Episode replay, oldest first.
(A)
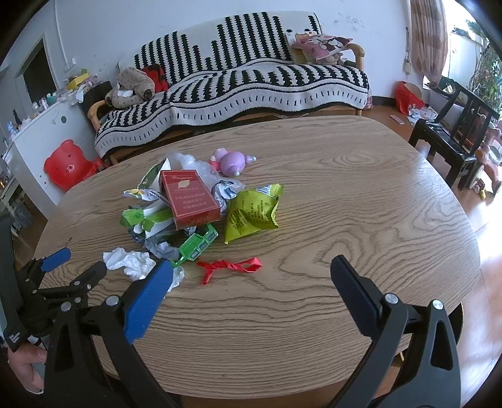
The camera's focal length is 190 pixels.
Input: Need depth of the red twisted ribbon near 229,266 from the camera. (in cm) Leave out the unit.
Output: 22.2
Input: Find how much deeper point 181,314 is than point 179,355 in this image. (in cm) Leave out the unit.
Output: 3.6
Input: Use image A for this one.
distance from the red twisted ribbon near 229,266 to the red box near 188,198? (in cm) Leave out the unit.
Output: 9.7
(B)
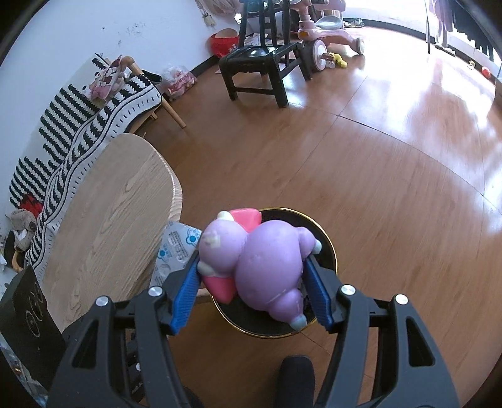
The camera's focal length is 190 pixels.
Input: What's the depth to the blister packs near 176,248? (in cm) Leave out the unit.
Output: 15.6
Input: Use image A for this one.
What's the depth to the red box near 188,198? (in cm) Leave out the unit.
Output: 22.6
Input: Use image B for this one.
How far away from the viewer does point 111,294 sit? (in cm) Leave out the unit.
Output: 19.0
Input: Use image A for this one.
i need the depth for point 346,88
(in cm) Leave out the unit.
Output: 77.3
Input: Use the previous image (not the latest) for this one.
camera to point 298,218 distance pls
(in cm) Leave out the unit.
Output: 26.5
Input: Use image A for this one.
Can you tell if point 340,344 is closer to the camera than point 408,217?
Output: yes
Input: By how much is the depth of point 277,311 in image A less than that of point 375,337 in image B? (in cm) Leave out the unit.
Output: 17.0
